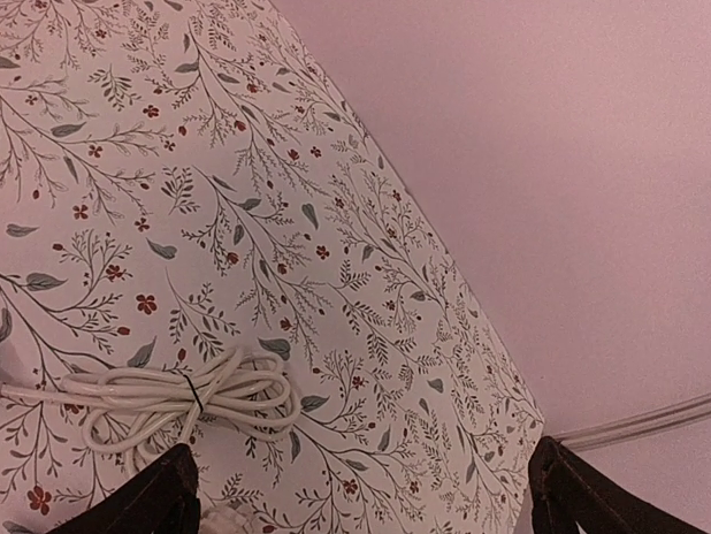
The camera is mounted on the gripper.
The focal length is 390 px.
1. What's the depth to the point at (238, 411)? Give it in mm. Just the number.
283
2. Give the depth of the point at (385, 83) relative to the camera. Give it in mm. Just the number.
536
3. Please determine how far apart the point at (385, 83) and the point at (223, 16) are. Give it in mm. Just the number.
261
4. What's the z-distance of the point at (476, 28) from the camera? Give it in mm. Just the number.
433
